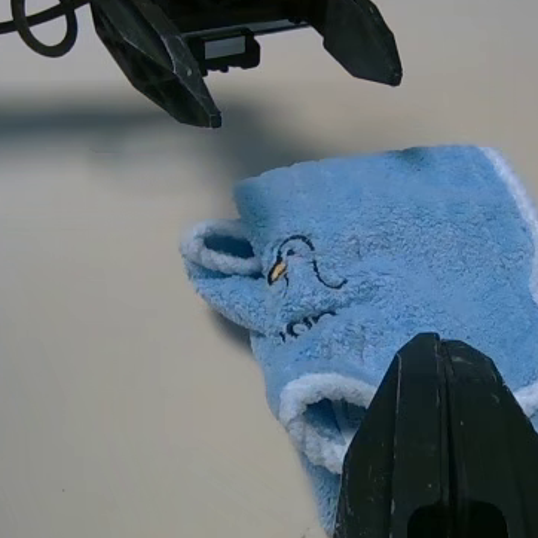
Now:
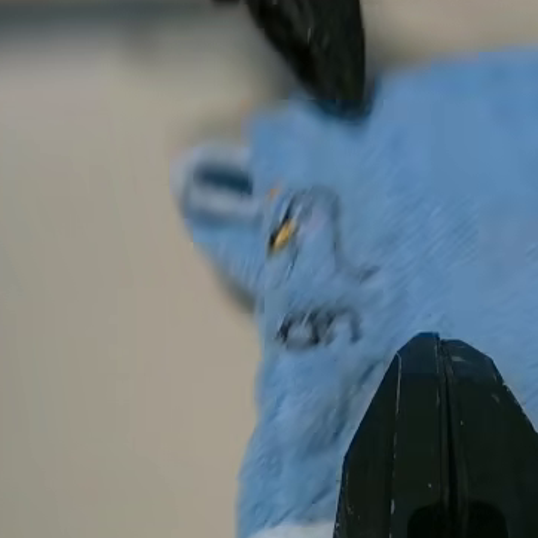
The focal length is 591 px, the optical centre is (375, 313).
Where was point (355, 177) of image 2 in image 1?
[318, 243]
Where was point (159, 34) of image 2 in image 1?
[126, 145]
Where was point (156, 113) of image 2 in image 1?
[136, 207]
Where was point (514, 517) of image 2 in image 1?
on the gripper
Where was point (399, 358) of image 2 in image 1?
on the gripper
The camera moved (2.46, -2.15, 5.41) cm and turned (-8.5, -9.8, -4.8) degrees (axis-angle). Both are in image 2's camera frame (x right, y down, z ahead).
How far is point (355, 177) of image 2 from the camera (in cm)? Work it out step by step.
In image 1: (318, 243)
Lens distortion: small
With the camera's turn undone = (318, 243) rotated by (8.5, 9.8, 4.8) degrees = (429, 151)
Parallax in x = 429 - 355 = 74 px
Pixels from centre = 429 - 375 = 54 px
Depth = (focal length * move right - pixels from centre * move ahead) / parallax = (591 * 2.46 - 54 * 5.41) / 74 = (1453.86 - 292.14) / 74 = 1161.72 / 74 = 15.7 cm
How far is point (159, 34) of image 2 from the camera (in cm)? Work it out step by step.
In image 1: (126, 145)
Lens distortion: small
With the camera's turn undone = (126, 145) rotated by (8.5, 9.8, 4.8) degrees = (246, 41)
Parallax in x = 246 - 159 = 87 px
Pixels from centre = 246 - 375 = -129 px
Depth = (focal length * move right - pixels from centre * move ahead) / parallax = (591 * 2.46 - (-129) * 5.41) / 87 = (1453.86 - (-697.89)) / 87 = 2151.75 / 87 = 24.7 cm
